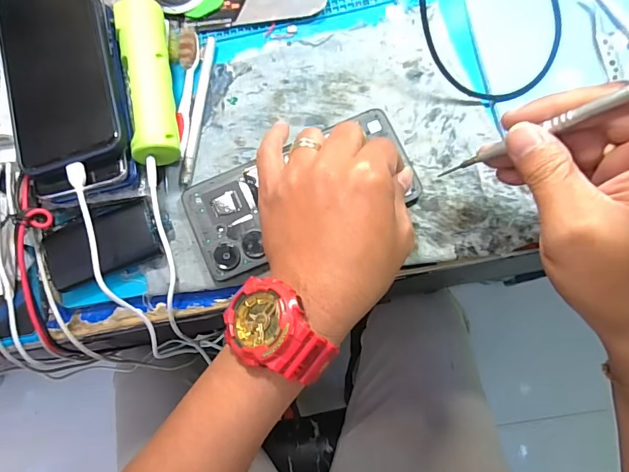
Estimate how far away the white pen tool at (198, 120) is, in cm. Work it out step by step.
Opposite edges: (211, 36), (183, 187)
True span parallel to the image plane ~ 12.3 cm
Apparent span = sqrt((211 - 183)**2 + (187 - 36)**2) = 154 px
Focal length ~ 430 px
Distance = focal length * true span / apparent span = 430 * 12.3 / 154 = 34.3 cm
